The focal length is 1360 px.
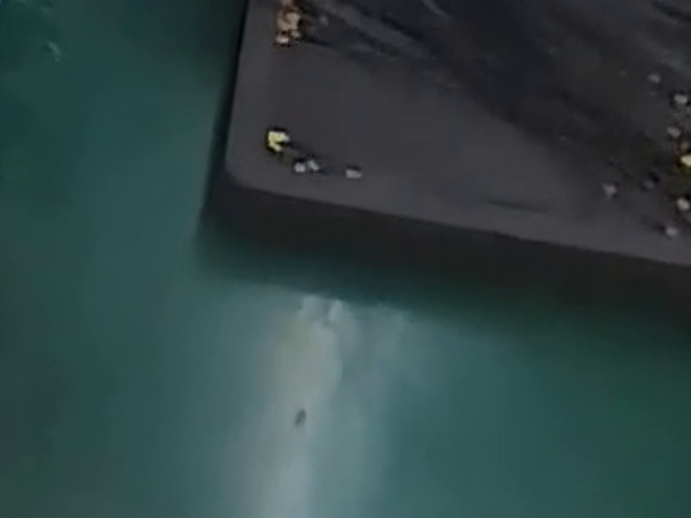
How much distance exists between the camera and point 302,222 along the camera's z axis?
0.361m

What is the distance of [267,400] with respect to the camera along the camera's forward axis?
345 millimetres

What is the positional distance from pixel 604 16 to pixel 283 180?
121 mm

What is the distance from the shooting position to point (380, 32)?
0.408 m

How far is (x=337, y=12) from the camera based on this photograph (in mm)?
407

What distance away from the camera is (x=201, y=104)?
392 mm

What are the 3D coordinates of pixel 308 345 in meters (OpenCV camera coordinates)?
(-0.010, 0.022, 0.354)

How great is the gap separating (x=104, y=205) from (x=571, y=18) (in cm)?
15.1

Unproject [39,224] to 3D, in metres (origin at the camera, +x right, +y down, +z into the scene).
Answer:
(-0.086, -0.010, 0.376)

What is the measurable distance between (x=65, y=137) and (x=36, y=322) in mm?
63

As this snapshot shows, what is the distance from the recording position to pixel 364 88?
1.294 ft

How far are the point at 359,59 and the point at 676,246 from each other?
10.4 cm

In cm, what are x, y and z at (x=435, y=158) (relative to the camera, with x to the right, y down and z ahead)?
(2.4, -2.8, 38.5)

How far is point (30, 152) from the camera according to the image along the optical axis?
0.392 metres

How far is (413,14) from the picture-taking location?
0.413m

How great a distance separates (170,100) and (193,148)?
0.061 feet

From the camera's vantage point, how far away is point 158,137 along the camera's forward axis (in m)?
0.390
